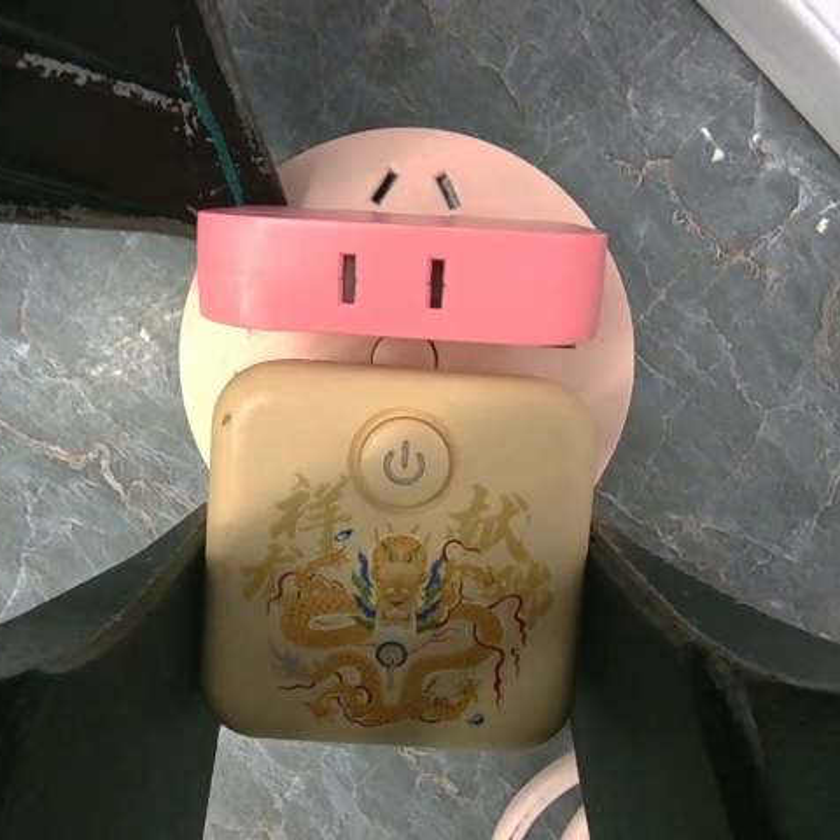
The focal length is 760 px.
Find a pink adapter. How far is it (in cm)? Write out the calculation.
Position in the image: (349, 272)
Opposite edges: (197, 265), (603, 286)
Size in the image = sqrt((603 - 197)^2 + (286 - 265)^2) = 407 px
Actual size: about 6.1 cm
Depth = focal length * actual size / size in the image = 760 * 6.1 / 407 = 11.4 cm
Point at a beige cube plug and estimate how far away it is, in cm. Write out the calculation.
Position in the image: (399, 511)
Opposite edges: (207, 545), (583, 566)
Size in the image = sqrt((583 - 207)^2 + (566 - 545)^2) = 377 px
Actual size: about 5.4 cm
Depth = focal length * actual size / size in the image = 760 * 5.4 / 377 = 10.9 cm
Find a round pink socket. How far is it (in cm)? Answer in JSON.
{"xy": [394, 170], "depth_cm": 16.3}
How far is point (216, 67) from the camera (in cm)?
13.1
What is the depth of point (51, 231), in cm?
19.7
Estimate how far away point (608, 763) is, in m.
0.106
